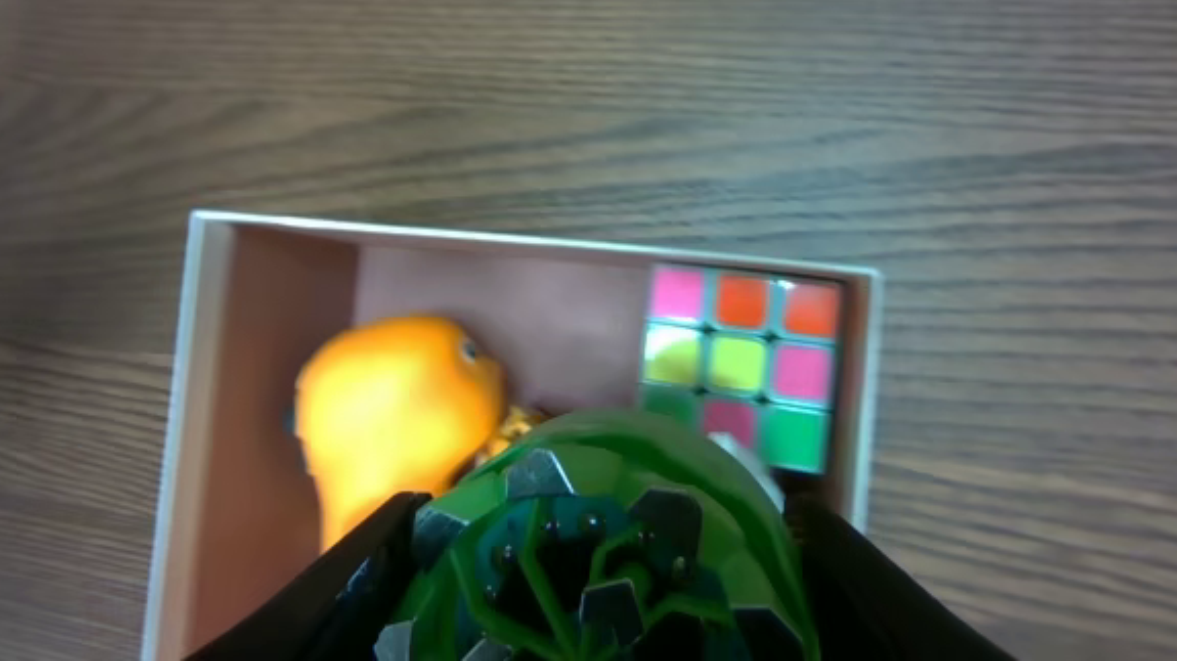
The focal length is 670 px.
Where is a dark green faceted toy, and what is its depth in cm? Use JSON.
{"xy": [606, 508], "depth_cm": 7.9}
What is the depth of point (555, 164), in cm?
26.8
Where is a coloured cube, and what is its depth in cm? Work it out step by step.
Pixel: (742, 363)
Edge pixels: (708, 360), (763, 368)
Size in the image = sqrt((763 - 708)^2 + (368 - 360)^2) = 56 px
Physical size: about 1.6 cm
Depth = focal length * physical size / size in the image = 670 * 1.6 / 56 = 19.1 cm
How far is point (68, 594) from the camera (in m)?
0.301
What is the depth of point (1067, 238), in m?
0.234
